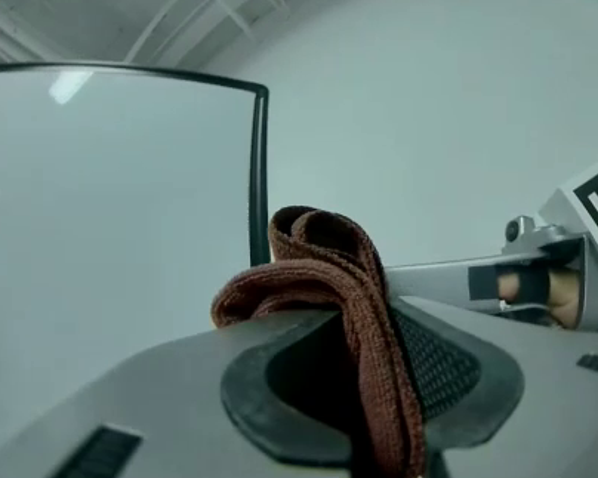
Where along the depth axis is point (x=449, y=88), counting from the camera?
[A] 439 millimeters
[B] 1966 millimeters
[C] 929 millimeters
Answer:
A
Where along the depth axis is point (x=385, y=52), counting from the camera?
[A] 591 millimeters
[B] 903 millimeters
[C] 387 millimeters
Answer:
A
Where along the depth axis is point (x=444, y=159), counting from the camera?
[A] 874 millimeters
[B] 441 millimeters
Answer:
B
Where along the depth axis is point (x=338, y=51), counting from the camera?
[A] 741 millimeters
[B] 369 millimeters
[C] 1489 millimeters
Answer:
A
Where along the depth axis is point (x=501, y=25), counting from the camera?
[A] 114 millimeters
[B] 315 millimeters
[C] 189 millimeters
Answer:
B
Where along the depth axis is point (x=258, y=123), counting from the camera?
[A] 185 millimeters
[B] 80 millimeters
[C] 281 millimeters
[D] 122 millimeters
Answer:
C
